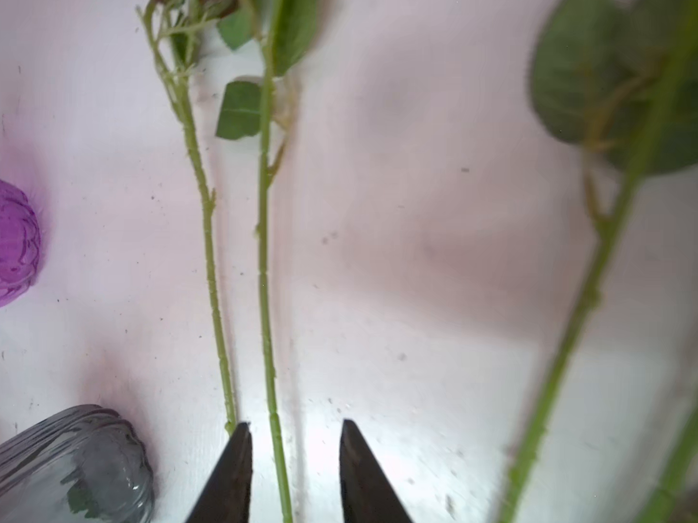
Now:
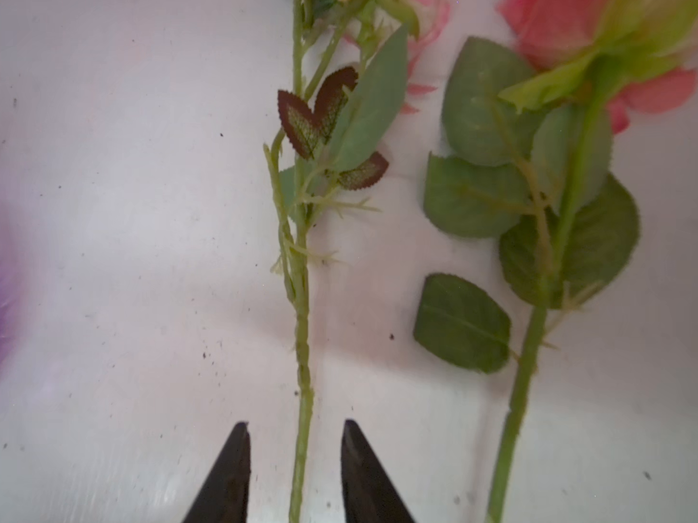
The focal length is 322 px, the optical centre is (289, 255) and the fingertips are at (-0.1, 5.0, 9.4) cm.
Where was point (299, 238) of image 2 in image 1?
[180, 78]
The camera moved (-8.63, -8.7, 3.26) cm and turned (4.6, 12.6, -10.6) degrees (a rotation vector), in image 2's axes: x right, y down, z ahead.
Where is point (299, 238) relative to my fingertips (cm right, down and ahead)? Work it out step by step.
Match in image 1: (180, 78)
Lens distortion: small
With the camera's turn undone = (180, 78) rotated by (-4.6, -12.6, 10.6) degrees = (136, 72)
Parallax in y = 72 - 238 = -166 px
Pixels from centre = 72 - 255 = -183 px
Depth = (focal length * move down - pixels from centre * move ahead) / parallax = (322 * (-8.7) - (-183) * 3.26) / (-166) = (-2801.4 - (-596.58)) / (-166) = -2204.82 / (-166) = 13.3 cm
Right of the camera = (x - centre x) * depth / focal length = (299 - 289) * 13.3 / 322 = 0.4 cm
Down from the camera = (y - centre y) * depth / focal length = (238 - 255) * 13.3 / 322 = -0.7 cm
From the fingertips = (right, down, depth) - fingertips = (0.4, -0.7, 13.3) - (-0.1, 5.0, 9.4) = (0.5, -5.7, 3.9) cm
Between the fingers? no
